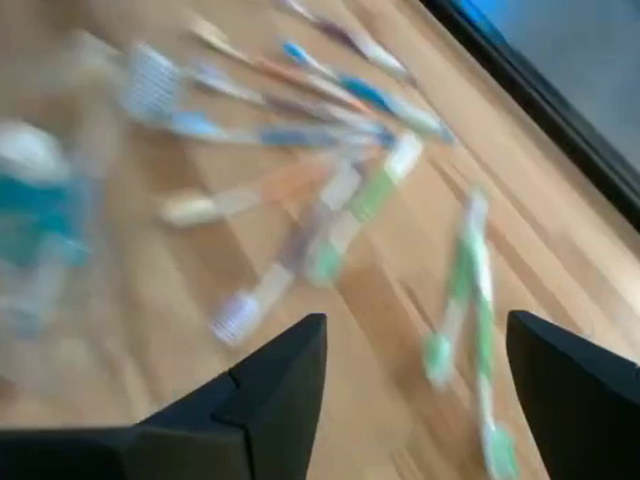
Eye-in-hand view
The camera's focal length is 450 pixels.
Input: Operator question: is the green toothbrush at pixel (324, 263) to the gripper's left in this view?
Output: Yep
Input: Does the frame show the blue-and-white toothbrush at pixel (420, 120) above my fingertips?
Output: Yep
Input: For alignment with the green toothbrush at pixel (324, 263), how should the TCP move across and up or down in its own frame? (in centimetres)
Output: 5.2 centimetres to the left, 6.7 centimetres down
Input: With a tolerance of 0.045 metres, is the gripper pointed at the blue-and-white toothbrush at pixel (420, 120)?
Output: Yep
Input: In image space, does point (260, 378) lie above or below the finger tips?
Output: Below
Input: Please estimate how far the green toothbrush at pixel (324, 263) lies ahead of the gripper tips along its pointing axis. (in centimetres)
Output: ~20.5 centimetres
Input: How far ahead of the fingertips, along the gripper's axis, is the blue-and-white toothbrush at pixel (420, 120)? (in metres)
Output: ~0.338 metres
